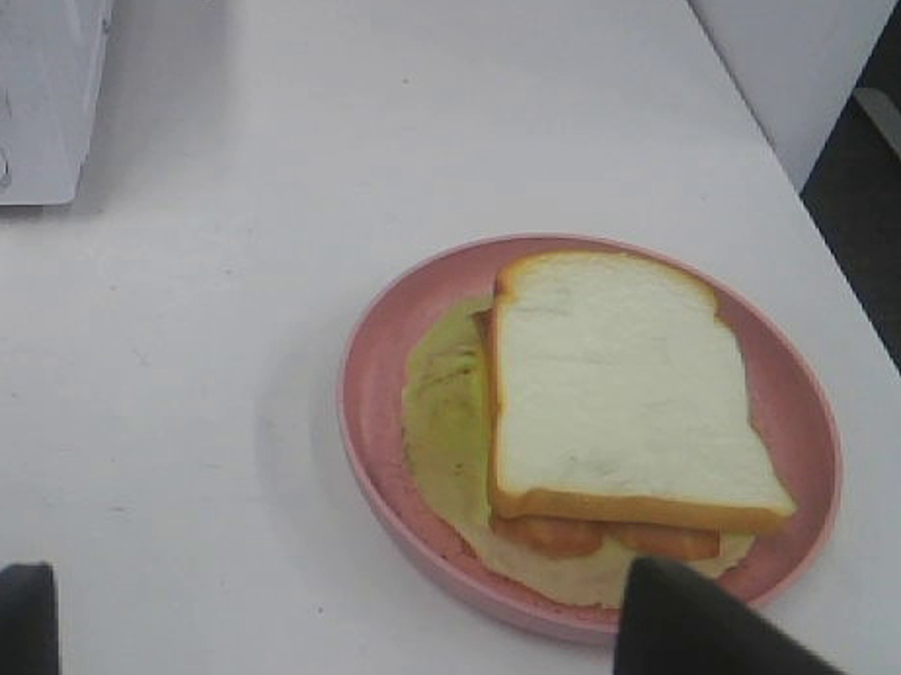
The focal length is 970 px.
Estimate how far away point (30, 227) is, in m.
0.52
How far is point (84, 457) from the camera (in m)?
0.43
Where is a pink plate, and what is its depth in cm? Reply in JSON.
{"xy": [792, 416], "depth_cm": 42.7}
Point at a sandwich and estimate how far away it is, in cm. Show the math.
Pixel: (580, 436)
Endpoints: (418, 487), (744, 373)
Apparent size = sqrt((744 - 418)**2 + (487 - 373)**2) = 345 px
Real size ~ 14.0 cm
Distance from the camera = focal length * real size / apparent size = 970 * 14.0 / 345 = 39.4 cm
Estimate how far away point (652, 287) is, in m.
0.43
